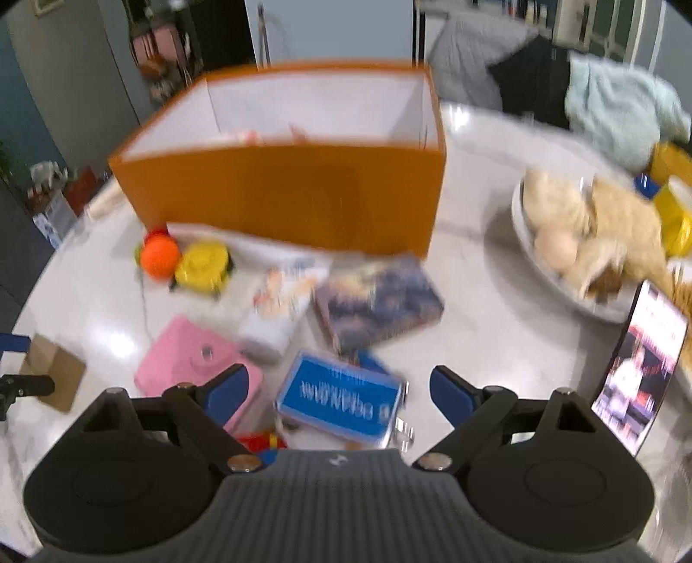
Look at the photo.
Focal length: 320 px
**Question:** How far from the camera would you say the open orange box at (x=281, y=191) is (inches)?
**Answer:** ~9.4 inches

**Question:** The yellow tape measure at (x=203, y=264) or the dark picture box at (x=376, y=303), which one's closer?
**Answer:** The dark picture box

**Question:** How far from the dark picture box at (x=376, y=303) is the blue printed box at (x=342, y=396) (inches)?
**Answer:** ~3.8 inches

**Question:** Tell me which of the blue printed box at (x=342, y=396) and the white tube at (x=277, y=308) sits nearer to the lens.
**Answer:** The blue printed box

**Question:** Please tell me the depth of the crocheted orange ball at (x=159, y=256) as seen from the camera. Report lengths in inches.
**Answer:** ~10.7 inches

**Question:** how far between the yellow tape measure at (x=203, y=264) and the pink wallet at (x=190, y=364)
Report lengths in inches.
**Answer:** ~3.8 inches

**Question:** i need the depth for the plate at (x=519, y=217)
Report lengths in inches.
**Answer:** ~10.5 inches

**Question:** closer one? the surface at (x=456, y=36) / the surface at (x=501, y=333)
**Answer:** The surface at (x=501, y=333)

